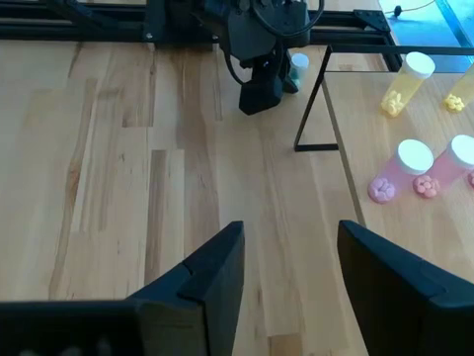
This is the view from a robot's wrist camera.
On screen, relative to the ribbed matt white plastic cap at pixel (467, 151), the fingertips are lower.
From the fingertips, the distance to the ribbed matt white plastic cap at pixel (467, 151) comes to 188 mm.
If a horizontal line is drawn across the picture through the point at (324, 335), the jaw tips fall above it.
